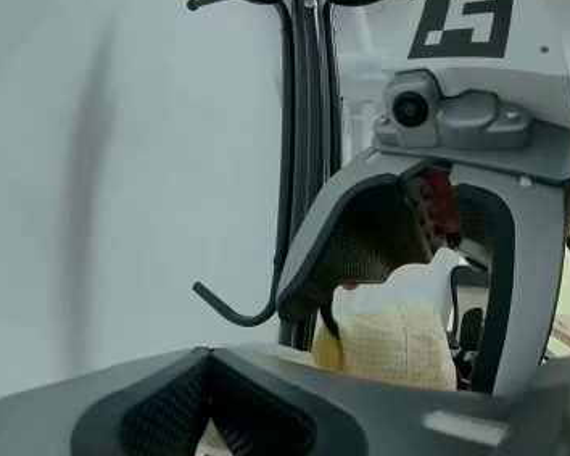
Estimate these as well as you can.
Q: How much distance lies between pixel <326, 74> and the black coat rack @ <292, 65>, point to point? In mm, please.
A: I'd say 33mm.
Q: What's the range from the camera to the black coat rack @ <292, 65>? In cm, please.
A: Somewhere near 21.3cm.
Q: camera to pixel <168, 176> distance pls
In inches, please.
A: I'd estimate 21.1in.
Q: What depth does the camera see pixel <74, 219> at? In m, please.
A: About 0.309m from the camera.
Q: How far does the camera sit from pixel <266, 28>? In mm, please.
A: 1156mm from the camera.
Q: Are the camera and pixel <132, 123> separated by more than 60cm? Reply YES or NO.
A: NO
